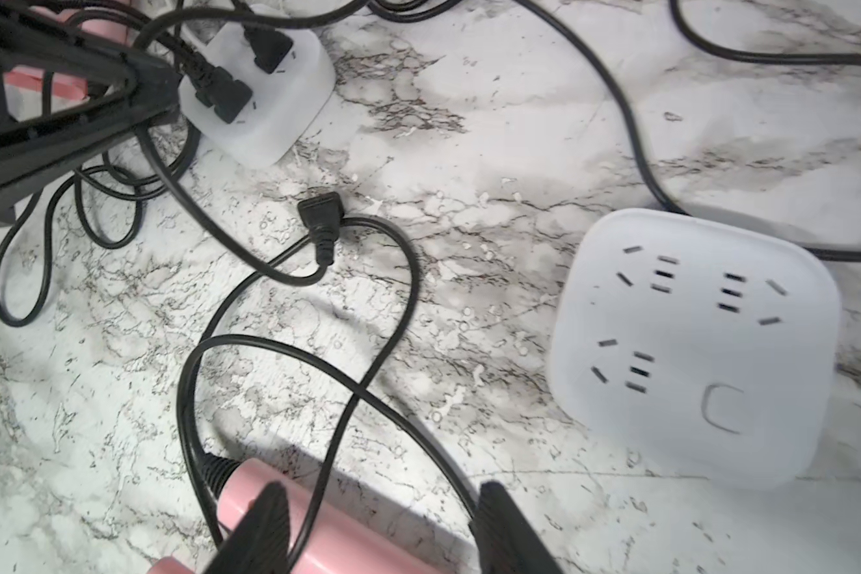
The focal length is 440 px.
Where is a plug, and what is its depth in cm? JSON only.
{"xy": [272, 43], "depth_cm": 30.1}
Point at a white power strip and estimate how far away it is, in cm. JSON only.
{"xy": [289, 92], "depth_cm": 29.4}
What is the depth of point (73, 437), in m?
0.307
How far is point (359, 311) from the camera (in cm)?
26.7
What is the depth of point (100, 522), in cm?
28.2
